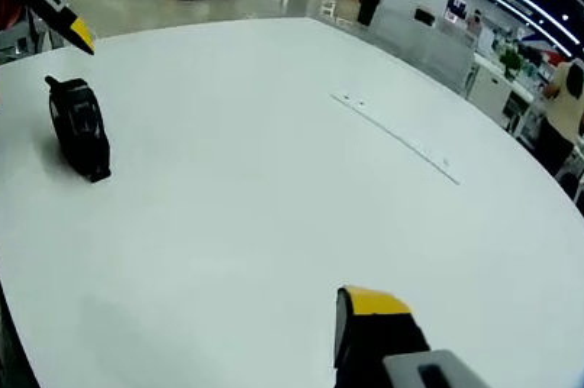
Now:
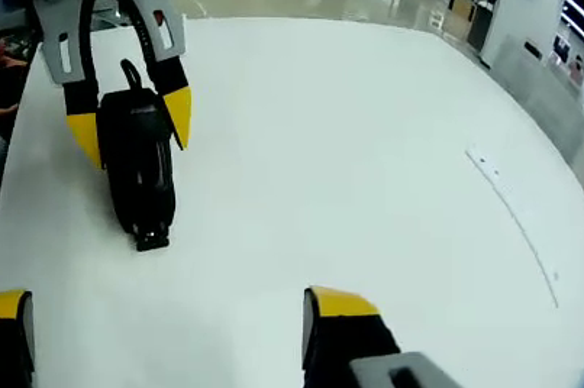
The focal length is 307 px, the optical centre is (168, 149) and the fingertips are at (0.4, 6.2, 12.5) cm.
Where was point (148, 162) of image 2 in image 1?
[89, 116]
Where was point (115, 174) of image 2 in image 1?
[62, 132]
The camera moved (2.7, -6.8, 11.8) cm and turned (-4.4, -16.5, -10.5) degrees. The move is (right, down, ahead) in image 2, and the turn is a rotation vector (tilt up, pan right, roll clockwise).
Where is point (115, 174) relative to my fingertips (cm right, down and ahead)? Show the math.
In image 1: (62, 132)
Lens distortion: small
With the camera's turn undone = (62, 132) rotated by (4.4, 16.5, 10.5) degrees = (160, 99)
Shift in y = 99 - 174 = -75 px
Pixels from centre = 99 - 149 = -50 px
Depth = (focal length · move down - pixels from centre · move ahead) / shift = (307 · (-6.8) - (-50) · 11.8) / (-75) = (-2087.6 - (-590)) / (-75) = -1497.6 / (-75) = 20.0 cm
Right of the camera = (x - centre x) · depth / focal length = (115 - 168) · 20.0 / 307 = -3.5 cm
Down from the camera = (y - centre y) · depth / focal length = (174 - 149) · 20.0 / 307 = 1.6 cm
Offset = (right, down, depth) - fingertips = (-3.5, 1.6, 20.0) - (0.4, 6.2, 12.5) = (-3.9, -4.6, 7.5) cm
Between the fingers? no
